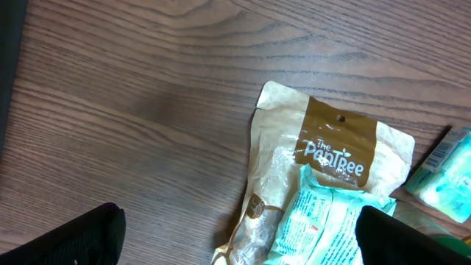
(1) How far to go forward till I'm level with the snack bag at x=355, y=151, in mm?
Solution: 110 mm ahead.
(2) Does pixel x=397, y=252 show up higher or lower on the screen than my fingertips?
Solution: Pixel x=397, y=252 is lower in the picture.
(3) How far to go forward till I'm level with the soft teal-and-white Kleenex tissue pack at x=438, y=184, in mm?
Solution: 99 mm ahead.
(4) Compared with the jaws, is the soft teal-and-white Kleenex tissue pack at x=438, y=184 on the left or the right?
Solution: Right.
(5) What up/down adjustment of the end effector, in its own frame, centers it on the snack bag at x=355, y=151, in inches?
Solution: Shift 1.3 in down.
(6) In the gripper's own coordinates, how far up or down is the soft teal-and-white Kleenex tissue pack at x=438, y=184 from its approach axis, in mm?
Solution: Move the gripper 62 mm down.
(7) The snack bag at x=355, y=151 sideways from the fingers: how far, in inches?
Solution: Roughly 4.2 in right.
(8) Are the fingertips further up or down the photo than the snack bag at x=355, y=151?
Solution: The fingertips are further down in the photo.
